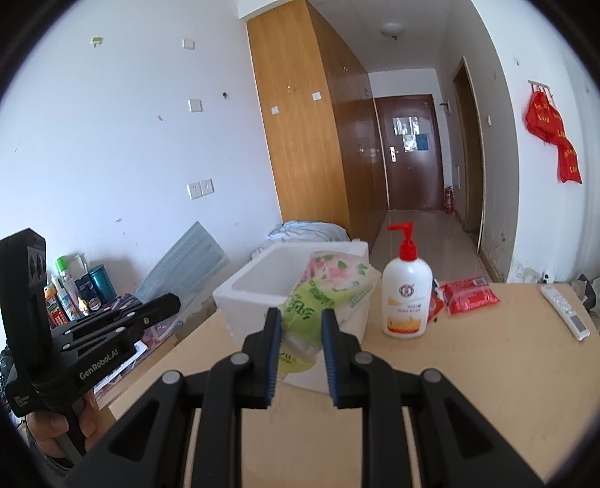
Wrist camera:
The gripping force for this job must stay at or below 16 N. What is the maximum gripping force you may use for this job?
The maximum gripping force is 16 N.
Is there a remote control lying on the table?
Yes, there is.
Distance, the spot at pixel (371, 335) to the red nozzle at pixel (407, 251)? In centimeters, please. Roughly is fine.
17
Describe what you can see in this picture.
Two black grippers are working at a wooden table, one with a green floral packet and the other with a blue face mask, near a white box, a pump bottle, a red packet and a remote, with a hallway and door behind.
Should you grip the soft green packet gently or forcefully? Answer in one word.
Gently
